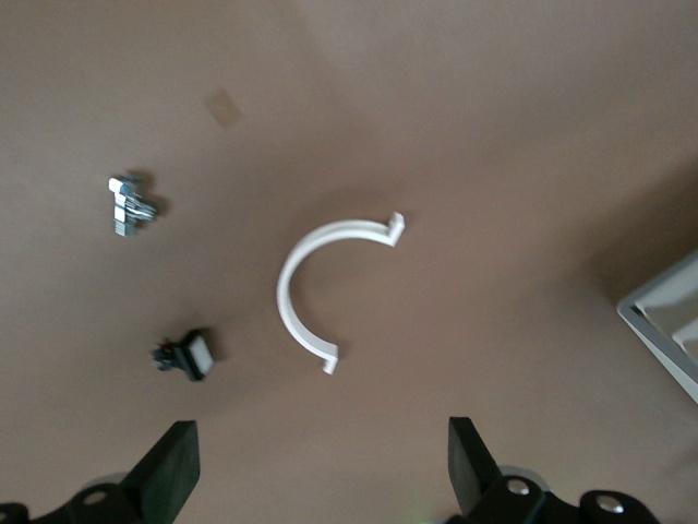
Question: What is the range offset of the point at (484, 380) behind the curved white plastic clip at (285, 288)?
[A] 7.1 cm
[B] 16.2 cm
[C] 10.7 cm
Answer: [A] 7.1 cm

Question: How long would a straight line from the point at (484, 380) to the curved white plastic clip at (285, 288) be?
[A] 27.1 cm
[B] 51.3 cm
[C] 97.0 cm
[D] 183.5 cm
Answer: [A] 27.1 cm

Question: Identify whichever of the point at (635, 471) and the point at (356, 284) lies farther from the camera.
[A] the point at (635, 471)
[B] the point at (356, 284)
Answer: [A] the point at (635, 471)

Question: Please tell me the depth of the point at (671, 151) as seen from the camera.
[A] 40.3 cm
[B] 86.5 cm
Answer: [A] 40.3 cm

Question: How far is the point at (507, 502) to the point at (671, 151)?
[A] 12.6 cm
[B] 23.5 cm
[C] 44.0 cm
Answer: [C] 44.0 cm

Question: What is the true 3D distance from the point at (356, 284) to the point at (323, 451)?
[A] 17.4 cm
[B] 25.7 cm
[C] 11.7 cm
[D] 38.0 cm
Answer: [B] 25.7 cm

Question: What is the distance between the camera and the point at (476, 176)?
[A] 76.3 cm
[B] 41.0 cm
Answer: [B] 41.0 cm

